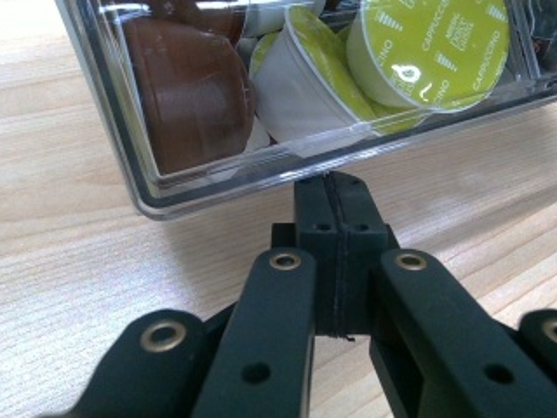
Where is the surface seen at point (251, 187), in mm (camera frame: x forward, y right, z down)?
(92, -6, -5)

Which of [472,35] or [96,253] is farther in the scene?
[96,253]

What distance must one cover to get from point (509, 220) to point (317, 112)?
14.1 centimetres

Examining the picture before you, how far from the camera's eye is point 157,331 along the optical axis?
0.063 meters

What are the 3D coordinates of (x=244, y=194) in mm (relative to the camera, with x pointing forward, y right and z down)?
(93, -8, -4)

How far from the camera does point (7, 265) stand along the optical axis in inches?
5.96

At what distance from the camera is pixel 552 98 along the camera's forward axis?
0.124 metres

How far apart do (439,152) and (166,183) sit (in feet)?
0.559

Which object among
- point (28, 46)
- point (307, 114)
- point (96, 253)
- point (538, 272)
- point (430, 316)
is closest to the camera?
point (430, 316)

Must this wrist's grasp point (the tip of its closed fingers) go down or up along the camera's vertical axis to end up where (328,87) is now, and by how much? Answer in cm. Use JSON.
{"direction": "up", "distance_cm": 3.6}

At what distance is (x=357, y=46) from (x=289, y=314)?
8.5cm

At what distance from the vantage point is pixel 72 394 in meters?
0.133

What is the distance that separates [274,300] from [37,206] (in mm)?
141

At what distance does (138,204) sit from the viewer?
85mm

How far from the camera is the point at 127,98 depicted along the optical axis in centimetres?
8.6

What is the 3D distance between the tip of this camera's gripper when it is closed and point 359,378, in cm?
7.5

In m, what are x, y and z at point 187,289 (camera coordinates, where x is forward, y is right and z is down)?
(0.155, -0.037, 0.033)

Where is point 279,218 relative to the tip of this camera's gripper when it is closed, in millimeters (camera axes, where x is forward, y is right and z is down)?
(65, -16, 2)

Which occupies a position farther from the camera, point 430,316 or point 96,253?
point 96,253

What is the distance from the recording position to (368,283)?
87mm

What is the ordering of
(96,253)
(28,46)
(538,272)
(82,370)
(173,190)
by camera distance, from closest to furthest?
(173,190) → (82,370) → (96,253) → (538,272) → (28,46)

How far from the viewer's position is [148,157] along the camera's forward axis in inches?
3.35

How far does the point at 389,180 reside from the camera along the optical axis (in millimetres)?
194

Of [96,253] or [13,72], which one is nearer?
[96,253]

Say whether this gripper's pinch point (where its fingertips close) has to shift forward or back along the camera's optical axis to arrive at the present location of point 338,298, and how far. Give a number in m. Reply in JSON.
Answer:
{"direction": "back", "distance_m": 0.022}

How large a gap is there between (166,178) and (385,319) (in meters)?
0.056
